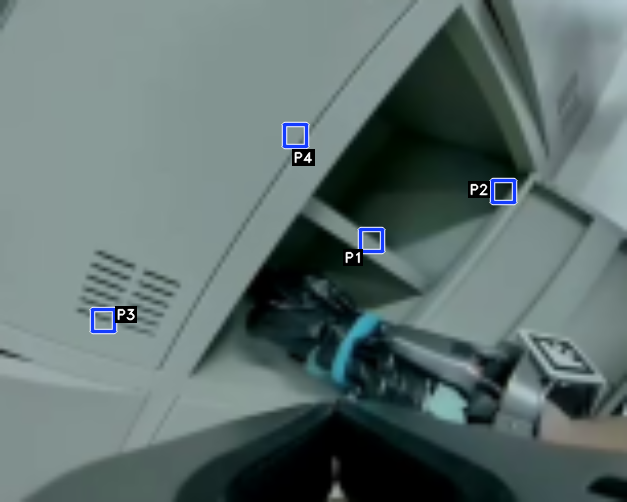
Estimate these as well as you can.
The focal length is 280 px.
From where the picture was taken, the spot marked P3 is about 19.0cm away.
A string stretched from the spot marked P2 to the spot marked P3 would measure 50.4cm.
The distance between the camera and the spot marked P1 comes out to 33.1cm.
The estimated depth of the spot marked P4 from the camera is 18.9cm.
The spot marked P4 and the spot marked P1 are 17.6cm apart.
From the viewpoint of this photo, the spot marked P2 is 37.5cm away.
